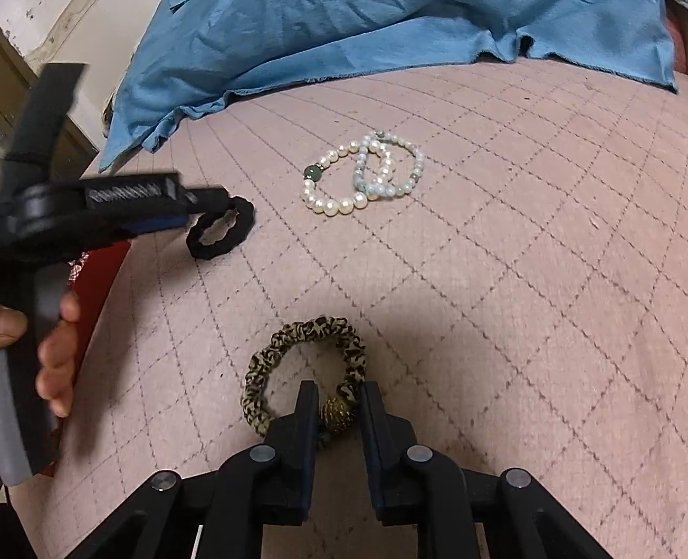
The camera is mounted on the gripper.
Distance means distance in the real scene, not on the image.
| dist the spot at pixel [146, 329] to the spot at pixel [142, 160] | 38.6 centimeters |
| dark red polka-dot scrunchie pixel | no dark red polka-dot scrunchie visible |
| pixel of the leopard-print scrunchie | [307, 365] |
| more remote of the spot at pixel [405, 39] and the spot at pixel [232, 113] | the spot at pixel [232, 113] |
